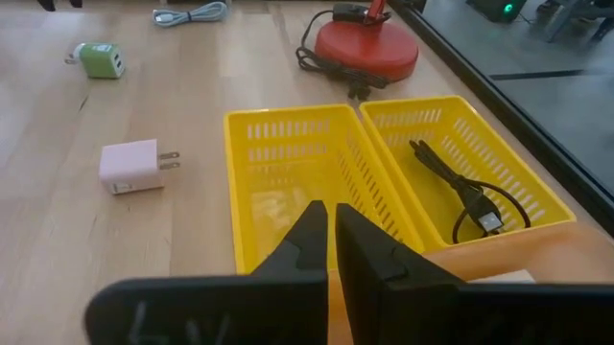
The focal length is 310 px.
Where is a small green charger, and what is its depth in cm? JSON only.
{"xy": [99, 57], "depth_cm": 35.3}
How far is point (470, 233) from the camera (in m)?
0.270
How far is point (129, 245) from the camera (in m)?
0.236
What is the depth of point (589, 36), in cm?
304.1
